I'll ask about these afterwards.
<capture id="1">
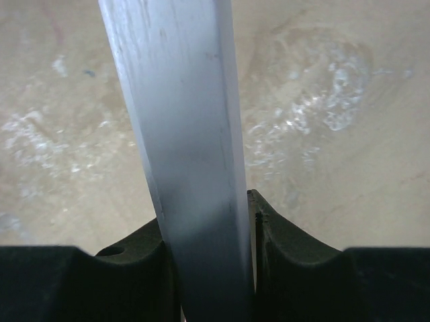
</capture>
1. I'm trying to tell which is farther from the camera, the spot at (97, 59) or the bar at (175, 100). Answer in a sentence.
The spot at (97, 59) lies farther out.
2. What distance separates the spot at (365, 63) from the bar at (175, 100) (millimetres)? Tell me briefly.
Looks like 168 mm.
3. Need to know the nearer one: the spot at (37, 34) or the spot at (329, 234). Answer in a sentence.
It looks like the spot at (37, 34) is nearer.
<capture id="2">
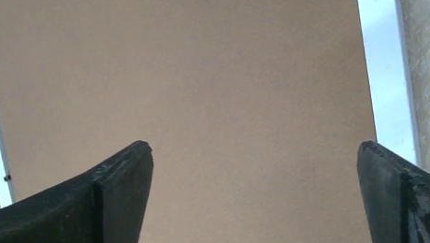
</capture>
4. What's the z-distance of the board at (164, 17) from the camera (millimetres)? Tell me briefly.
Depth: 270 mm.
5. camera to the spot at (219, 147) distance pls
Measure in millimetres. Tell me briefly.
260 mm from the camera.
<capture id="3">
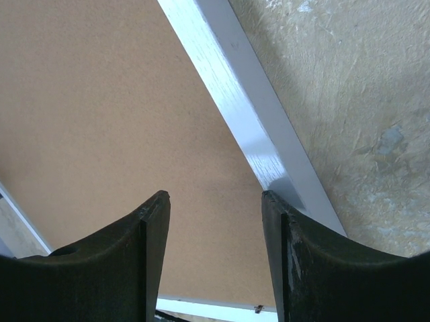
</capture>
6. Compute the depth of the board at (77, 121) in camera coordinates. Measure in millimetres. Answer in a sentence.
That's 233 mm.
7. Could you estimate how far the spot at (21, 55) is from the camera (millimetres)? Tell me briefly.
Somewhere near 239 mm.
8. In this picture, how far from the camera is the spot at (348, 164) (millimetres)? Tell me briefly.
Somewhere near 146 mm.
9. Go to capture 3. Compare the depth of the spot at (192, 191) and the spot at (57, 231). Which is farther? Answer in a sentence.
The spot at (57, 231) is more distant.
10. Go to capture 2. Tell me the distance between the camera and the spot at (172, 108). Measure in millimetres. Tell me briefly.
Looks like 275 mm.
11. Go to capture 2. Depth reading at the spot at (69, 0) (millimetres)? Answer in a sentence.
It's 305 mm away.
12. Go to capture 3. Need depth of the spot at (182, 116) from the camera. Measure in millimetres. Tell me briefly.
173 mm or so.
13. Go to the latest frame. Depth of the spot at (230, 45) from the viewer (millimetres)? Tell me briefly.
Looks like 133 mm.
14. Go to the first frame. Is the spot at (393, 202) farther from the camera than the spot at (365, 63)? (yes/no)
Yes
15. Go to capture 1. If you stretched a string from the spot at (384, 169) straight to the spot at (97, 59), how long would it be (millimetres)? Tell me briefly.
213 mm
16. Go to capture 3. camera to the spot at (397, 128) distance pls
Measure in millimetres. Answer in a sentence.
The spot at (397, 128) sits about 126 mm away.
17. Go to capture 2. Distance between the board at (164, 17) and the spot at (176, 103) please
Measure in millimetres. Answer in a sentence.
The distance is about 58 mm.
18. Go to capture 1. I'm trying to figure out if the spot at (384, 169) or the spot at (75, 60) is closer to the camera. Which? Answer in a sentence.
The spot at (75, 60) is closer to the camera.
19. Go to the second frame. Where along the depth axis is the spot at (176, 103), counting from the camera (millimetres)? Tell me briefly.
About 273 mm.
